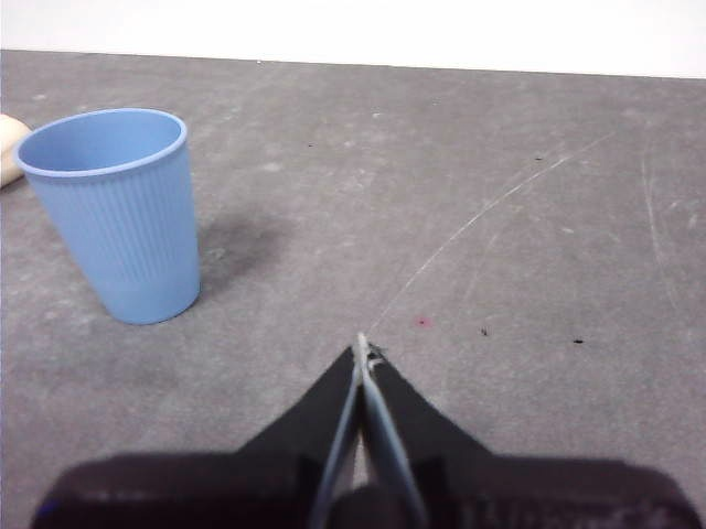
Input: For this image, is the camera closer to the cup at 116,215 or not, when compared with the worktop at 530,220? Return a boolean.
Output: True
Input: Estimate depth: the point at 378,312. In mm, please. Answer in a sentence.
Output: The z-distance from the camera to the point at 378,312 is 303 mm.
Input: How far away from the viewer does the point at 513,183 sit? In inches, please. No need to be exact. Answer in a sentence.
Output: The point at 513,183 appears at a camera distance of 17 in.
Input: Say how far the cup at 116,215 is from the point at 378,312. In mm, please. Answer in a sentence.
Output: The point at 378,312 lies at a distance from the cup at 116,215 of about 152 mm.
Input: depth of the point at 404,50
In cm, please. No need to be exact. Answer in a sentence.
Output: In camera coordinates, the point at 404,50 has a depth of 68 cm.
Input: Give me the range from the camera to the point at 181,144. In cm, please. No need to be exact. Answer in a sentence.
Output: In camera coordinates, the point at 181,144 has a depth of 25 cm.
